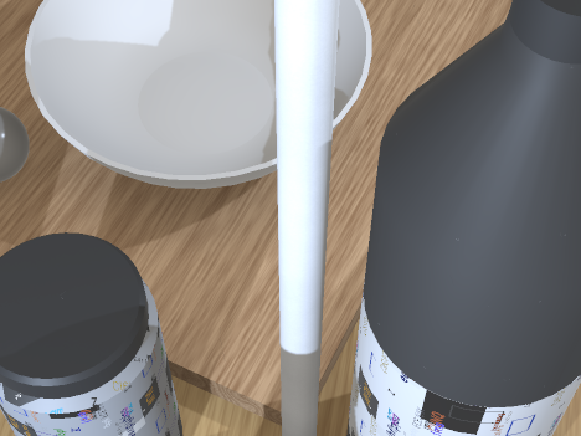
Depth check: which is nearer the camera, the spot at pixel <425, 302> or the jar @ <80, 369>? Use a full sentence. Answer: Between the spot at pixel <425, 302> and the jar @ <80, 369>, the lens is nearest to the spot at pixel <425, 302>.
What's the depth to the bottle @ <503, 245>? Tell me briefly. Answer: From the lens, the bottle @ <503, 245> is about 289 mm away.
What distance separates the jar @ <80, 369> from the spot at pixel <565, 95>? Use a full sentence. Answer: distance from the jar @ <80, 369> to the spot at pixel <565, 95> is roughly 206 mm
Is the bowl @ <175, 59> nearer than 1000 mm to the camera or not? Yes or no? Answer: yes
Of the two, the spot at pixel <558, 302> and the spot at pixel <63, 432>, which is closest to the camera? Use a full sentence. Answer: Weighing the spot at pixel <558, 302> against the spot at pixel <63, 432> for camera distance, the nearer is the spot at pixel <558, 302>.
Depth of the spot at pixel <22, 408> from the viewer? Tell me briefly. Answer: The depth of the spot at pixel <22, 408> is 394 mm.
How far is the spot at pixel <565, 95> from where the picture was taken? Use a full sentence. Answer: Judging by eye, the spot at pixel <565, 95> is 266 mm from the camera.
